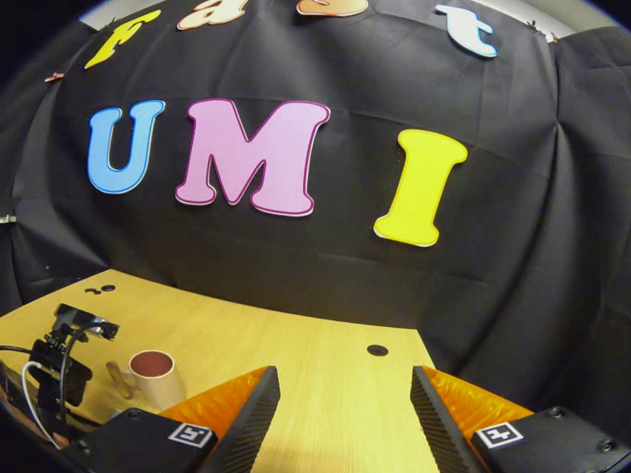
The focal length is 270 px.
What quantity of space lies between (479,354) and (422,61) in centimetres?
92.3

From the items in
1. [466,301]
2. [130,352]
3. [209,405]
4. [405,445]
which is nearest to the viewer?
[209,405]

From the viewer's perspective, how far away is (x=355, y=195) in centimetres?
63.1

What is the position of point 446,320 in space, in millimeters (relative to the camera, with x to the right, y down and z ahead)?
(379, 274, 672)

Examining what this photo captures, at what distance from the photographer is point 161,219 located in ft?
2.227

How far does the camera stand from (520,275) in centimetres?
58.8

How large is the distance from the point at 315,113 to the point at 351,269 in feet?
1.500

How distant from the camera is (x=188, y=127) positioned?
59.0cm

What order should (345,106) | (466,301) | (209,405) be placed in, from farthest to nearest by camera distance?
(466,301) → (345,106) → (209,405)

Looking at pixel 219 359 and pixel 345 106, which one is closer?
pixel 219 359

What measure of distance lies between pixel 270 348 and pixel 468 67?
980 millimetres

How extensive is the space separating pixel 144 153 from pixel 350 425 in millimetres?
852

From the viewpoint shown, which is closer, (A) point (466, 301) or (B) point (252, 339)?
(B) point (252, 339)

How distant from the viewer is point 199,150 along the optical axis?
1.990ft

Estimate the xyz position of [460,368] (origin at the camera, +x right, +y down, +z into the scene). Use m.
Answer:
(0.413, 0.429, 0.602)

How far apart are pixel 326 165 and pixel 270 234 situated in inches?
9.39

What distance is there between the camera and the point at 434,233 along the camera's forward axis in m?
0.634

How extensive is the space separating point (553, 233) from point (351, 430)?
0.743 metres

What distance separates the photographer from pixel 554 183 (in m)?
0.534

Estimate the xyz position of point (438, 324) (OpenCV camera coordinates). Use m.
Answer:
(0.359, 0.292, 0.685)

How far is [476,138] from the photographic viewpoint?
56.3 centimetres

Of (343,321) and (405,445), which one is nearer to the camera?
(405,445)

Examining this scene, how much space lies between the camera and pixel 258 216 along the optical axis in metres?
0.659
